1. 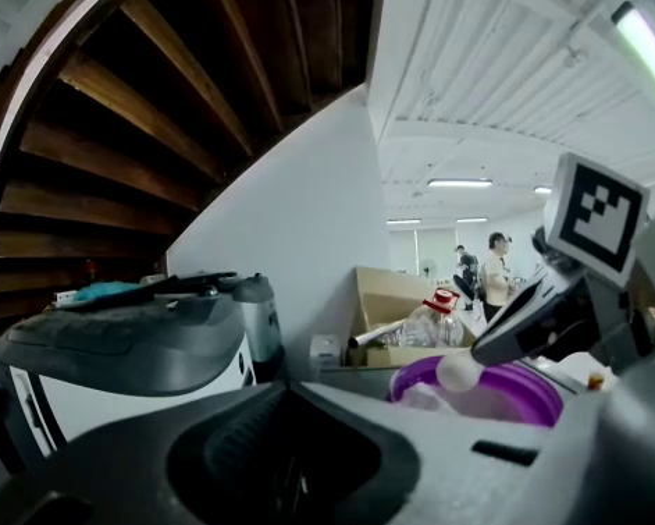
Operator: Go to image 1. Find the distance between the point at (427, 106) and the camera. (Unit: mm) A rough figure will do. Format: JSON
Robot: {"answer_mm": 1860}
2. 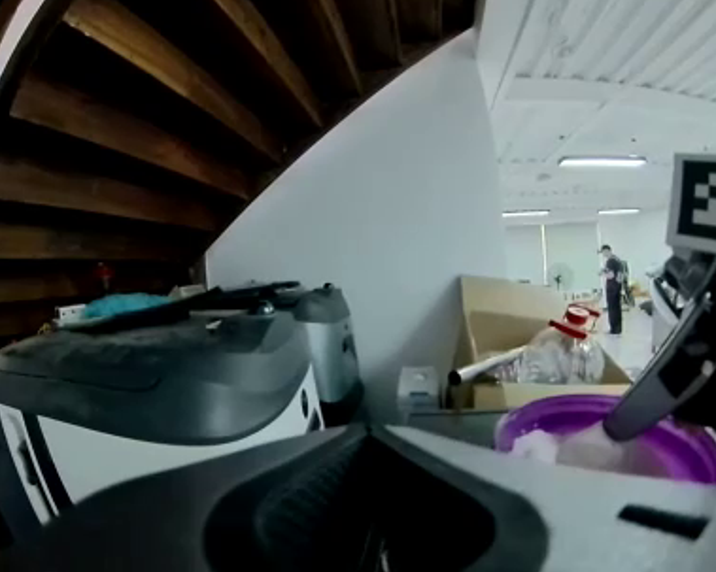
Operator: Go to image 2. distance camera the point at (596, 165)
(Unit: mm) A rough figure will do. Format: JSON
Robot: {"answer_mm": 2676}
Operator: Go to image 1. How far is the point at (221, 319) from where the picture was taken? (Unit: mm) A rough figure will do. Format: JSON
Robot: {"answer_mm": 377}
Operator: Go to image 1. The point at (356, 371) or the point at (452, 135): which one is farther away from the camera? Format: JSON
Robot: {"answer": "point at (452, 135)"}
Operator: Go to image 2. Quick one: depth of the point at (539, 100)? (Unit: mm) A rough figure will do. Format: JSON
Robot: {"answer_mm": 1772}
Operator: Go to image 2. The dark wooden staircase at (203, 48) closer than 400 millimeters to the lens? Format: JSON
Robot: {"answer": false}
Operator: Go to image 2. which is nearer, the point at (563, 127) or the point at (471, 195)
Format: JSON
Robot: {"answer": "point at (471, 195)"}
